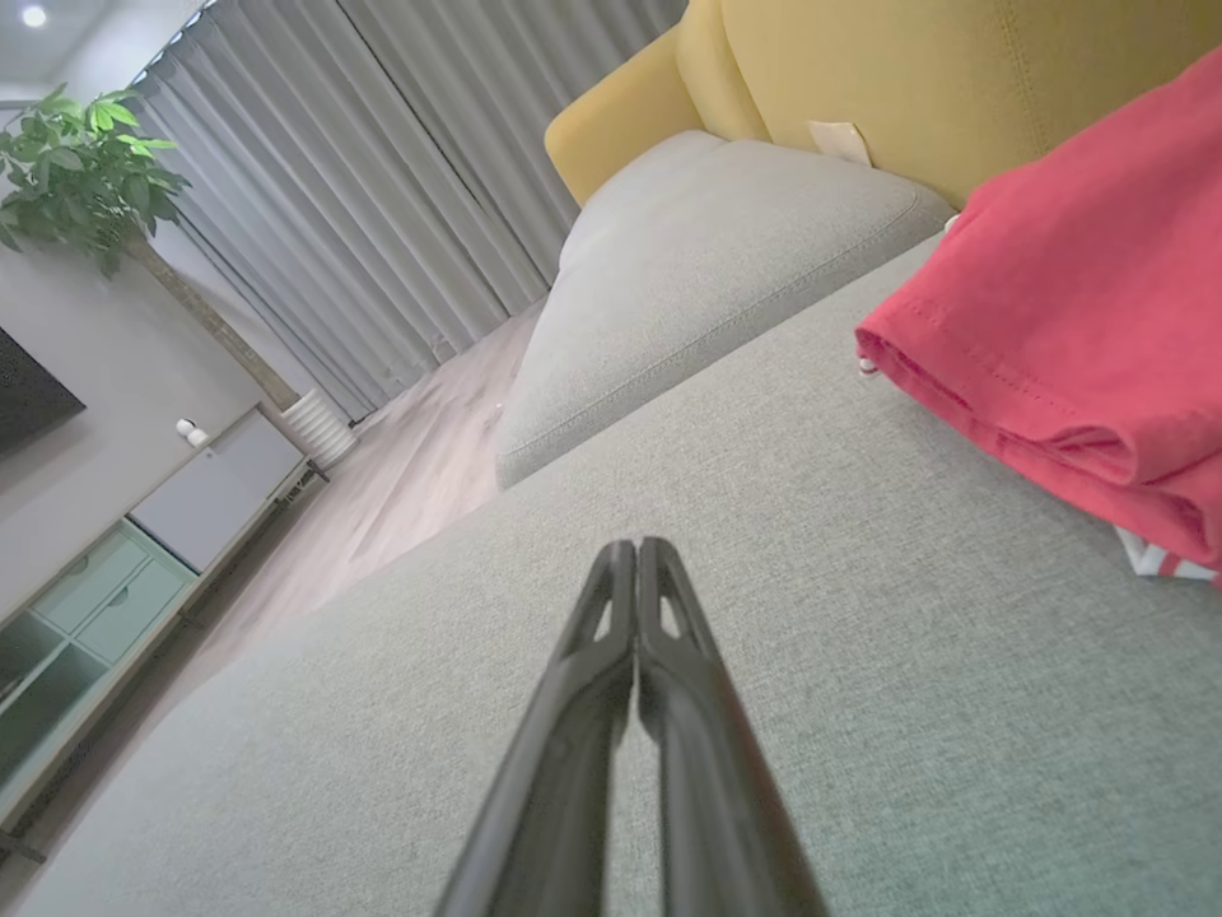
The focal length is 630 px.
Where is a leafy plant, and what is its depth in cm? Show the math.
Location: (83, 180)
Endpoints: (7, 244), (137, 132)
Span in pixels = sqrt((137 - 7)^2 + (244 - 132)^2) = 172 px
Real span ≈ 76.1 cm
Distance from the camera = focal length * real span / span in pixels = 630 * 76.1 / 172 = 278.7 cm
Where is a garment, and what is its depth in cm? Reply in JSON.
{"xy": [1165, 254], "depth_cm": 16.9}
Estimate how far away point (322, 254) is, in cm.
364.8
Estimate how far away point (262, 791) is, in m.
0.333
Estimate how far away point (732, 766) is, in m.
0.063
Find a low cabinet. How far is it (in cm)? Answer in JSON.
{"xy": [68, 597], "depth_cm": 186.7}
